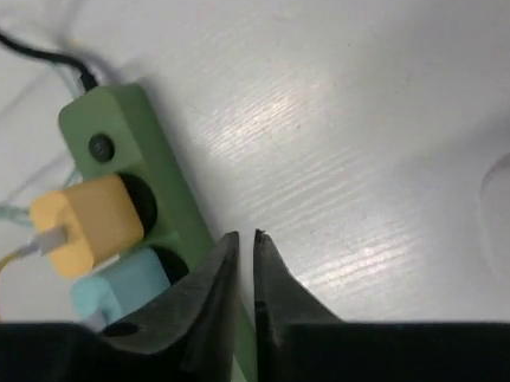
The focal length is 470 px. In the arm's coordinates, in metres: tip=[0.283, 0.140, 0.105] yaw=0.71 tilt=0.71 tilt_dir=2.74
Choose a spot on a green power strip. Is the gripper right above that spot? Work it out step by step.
Green power strip: at (117, 112)
Where the gripper would land: (326, 176)
Error right in the image: about -0.105 m
Error up in the image: about 0.033 m
Image right, in the arm's axes = (cos(yaw), sin(yaw)) = (cos(0.71), sin(0.71)) = (0.758, 0.652)
Image up, in the arm's axes = (-sin(yaw), cos(yaw)) = (-0.652, 0.758)
Move = error right * image right + error up * image up = -0.105 * (0.758, 0.652) + 0.033 * (-0.652, 0.758) = (-0.101, -0.043) m
Goal = tip + move = (0.283, 0.140) + (-0.101, -0.043) = (0.182, 0.097) m
Length of the move = sqrt((-0.101)^2 + (-0.043)^2) = 0.110 m
Lined up (within 0.02 m)? 0.110 >= 0.02, so no
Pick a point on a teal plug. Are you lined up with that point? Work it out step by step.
Teal plug: at (115, 291)
Where the gripper would land: (326, 176)
Error right in the image: about -0.082 m
Error up in the image: about -0.046 m
Image right, in the arm's axes = (cos(yaw), sin(yaw)) = (cos(0.71), sin(0.71)) = (0.758, 0.652)
Image up, in the arm's axes = (-sin(yaw), cos(yaw)) = (-0.652, 0.758)
Move = error right * image right + error up * image up = -0.082 * (0.758, 0.652) + (-0.046) * (-0.652, 0.758) = (-0.032, -0.088) m
Goal = tip + move = (0.283, 0.140) + (-0.032, -0.088) = (0.251, 0.052) m
Length of the move = sqrt((-0.032)^2 + (-0.088)^2) = 0.094 m
Lined up (within 0.02 m)? 0.094 >= 0.02, so no
